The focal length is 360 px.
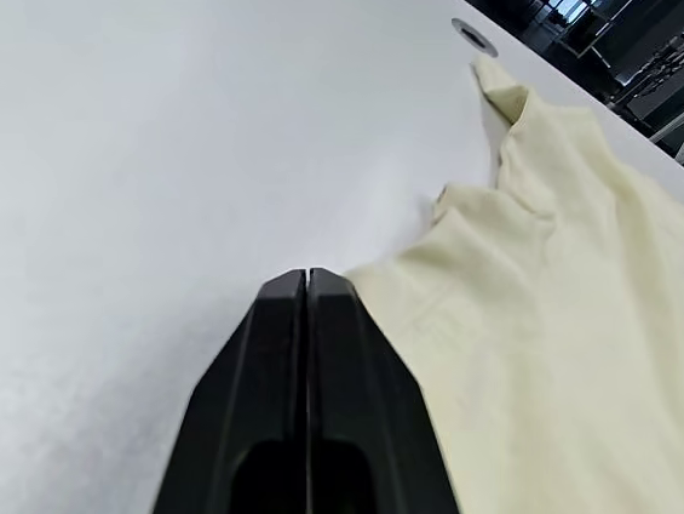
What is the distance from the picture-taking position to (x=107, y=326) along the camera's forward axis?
9.2 cm

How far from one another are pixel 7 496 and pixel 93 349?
0.106ft

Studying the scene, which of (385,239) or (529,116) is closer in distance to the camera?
(385,239)

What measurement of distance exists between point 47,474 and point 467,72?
1.315 feet

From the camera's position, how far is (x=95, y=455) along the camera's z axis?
78 millimetres

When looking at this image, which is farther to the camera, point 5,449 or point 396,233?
point 396,233

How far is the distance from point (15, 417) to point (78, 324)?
0.92 inches

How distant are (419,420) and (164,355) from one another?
6.9 centimetres

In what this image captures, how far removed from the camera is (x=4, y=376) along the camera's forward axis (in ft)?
0.257

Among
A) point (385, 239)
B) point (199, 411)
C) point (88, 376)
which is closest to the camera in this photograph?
point (199, 411)

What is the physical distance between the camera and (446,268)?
0.487 ft

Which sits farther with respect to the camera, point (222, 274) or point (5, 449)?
point (222, 274)

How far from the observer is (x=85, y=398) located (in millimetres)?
82

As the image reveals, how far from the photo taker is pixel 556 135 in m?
0.295

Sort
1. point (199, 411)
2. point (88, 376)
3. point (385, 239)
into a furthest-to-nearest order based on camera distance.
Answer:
point (385, 239) → point (88, 376) → point (199, 411)

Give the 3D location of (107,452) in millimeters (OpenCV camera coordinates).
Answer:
(-52, 44, 79)

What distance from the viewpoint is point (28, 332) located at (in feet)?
0.277

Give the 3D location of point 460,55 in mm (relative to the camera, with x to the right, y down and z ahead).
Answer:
(116, -197, 373)

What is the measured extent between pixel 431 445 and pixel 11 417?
87 mm

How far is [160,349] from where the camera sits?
9.4cm

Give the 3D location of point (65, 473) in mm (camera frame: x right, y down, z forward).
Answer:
(-58, 46, 74)

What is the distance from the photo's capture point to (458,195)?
18.7 centimetres

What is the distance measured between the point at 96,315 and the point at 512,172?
0.820 ft
